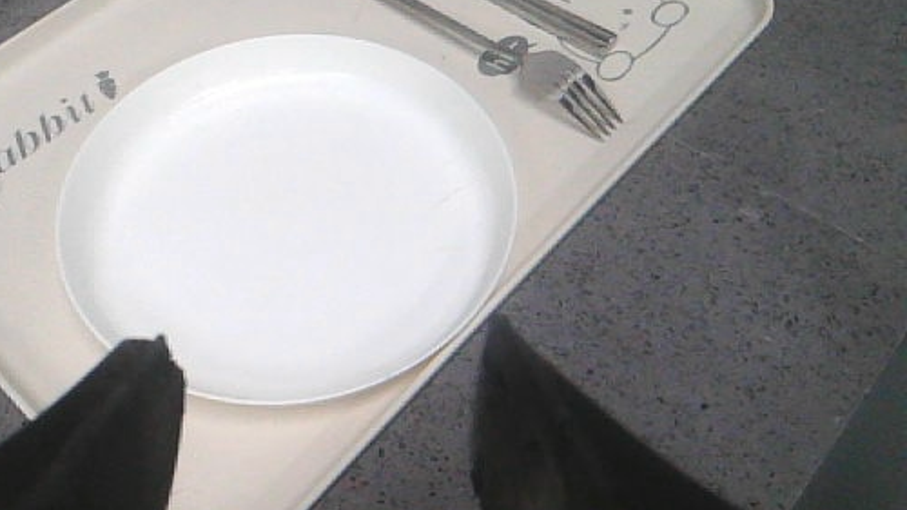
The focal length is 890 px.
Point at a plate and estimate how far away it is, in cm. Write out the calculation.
Position in the image: (292, 207)
Endpoints: (58, 219), (516, 219)
Span in the image = 516 - 58 = 458 px
Actual span ~ 18.2 cm
Depth = focal length * actual span / span in the image = 890 * 18.2 / 458 = 35.4 cm
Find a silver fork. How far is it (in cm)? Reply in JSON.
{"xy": [550, 75], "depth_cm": 41.0}
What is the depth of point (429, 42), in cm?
43.5
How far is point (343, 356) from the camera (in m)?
0.33
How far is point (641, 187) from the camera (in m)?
0.38
